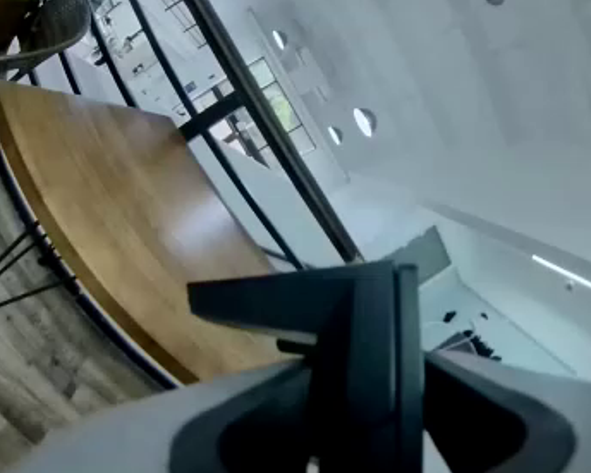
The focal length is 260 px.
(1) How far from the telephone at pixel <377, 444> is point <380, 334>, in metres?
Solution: 0.040 metres.
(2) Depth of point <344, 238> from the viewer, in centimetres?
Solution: 138.7 centimetres.
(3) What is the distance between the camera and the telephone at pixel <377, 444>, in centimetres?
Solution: 7.3 centimetres.
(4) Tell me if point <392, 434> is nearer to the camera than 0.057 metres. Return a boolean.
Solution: False
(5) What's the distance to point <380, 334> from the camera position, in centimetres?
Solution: 8.7 centimetres.
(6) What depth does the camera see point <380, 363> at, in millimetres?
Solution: 82 millimetres.
